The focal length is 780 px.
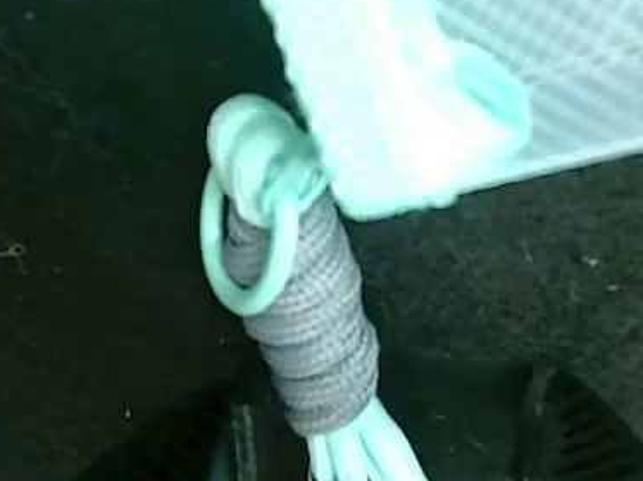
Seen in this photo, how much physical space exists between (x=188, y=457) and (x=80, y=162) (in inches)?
1.92

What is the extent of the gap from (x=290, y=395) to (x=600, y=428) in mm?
44

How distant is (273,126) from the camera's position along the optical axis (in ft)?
0.333

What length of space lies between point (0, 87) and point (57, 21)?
0.014 metres

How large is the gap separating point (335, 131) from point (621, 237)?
1.99 inches

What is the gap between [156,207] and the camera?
0.411ft

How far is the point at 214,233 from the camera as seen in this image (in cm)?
11.3

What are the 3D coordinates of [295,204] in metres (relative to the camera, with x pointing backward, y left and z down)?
(-0.100, 0.003, -0.005)

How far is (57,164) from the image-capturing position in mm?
122

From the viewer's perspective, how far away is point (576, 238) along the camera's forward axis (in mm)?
123

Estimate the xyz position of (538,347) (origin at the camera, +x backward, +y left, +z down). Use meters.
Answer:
(-0.134, -0.037, 0.018)

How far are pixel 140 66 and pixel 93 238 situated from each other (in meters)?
0.032

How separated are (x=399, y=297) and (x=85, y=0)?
0.066m

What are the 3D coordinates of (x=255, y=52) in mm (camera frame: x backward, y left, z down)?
(-110, 9, -26)

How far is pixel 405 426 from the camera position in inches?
5.79

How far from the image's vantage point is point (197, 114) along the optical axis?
4.57 inches

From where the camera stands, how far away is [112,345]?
0.464 feet

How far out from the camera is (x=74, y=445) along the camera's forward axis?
0.157 meters

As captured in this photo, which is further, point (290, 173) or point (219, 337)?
point (219, 337)
